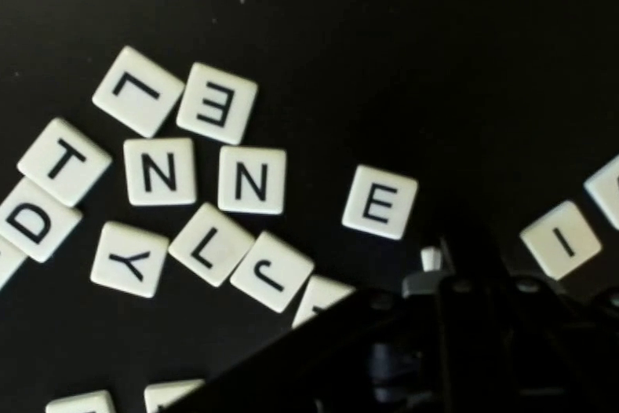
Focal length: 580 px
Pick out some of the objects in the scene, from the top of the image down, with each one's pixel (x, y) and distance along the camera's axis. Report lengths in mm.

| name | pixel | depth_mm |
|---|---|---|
| blank white tile | [139, 93] | 160 |
| blank white tile | [217, 104] | 162 |
| blank white tile | [62, 161] | 162 |
| blank white tile | [159, 172] | 165 |
| blank white tile | [252, 180] | 167 |
| blank white tile | [380, 202] | 170 |
| blank white tile | [561, 241] | 176 |
| blank white tile | [211, 244] | 170 |
| blank white tile | [128, 258] | 169 |
| blank white tile | [272, 272] | 172 |

